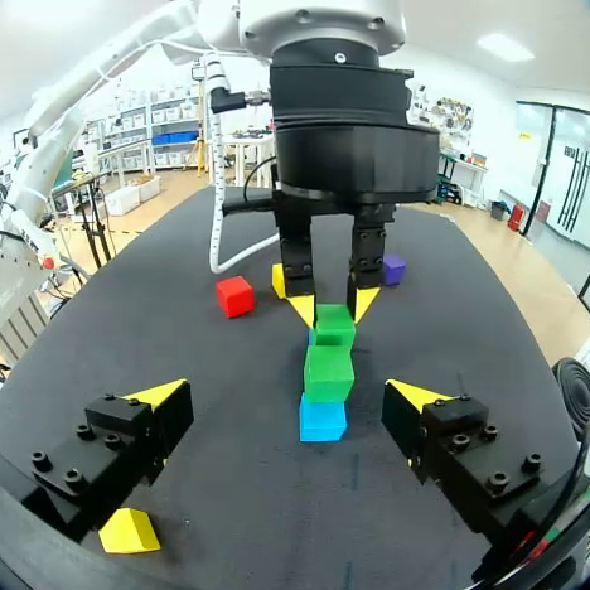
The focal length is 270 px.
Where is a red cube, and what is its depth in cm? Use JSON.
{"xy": [236, 296], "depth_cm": 27.4}
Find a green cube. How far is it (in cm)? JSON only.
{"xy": [329, 366], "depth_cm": 17.3}
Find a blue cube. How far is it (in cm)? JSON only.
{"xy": [323, 420], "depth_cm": 16.9}
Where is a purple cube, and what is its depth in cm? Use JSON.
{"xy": [393, 262], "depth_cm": 34.5}
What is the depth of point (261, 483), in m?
0.15
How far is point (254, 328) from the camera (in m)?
0.28
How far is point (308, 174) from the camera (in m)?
0.12
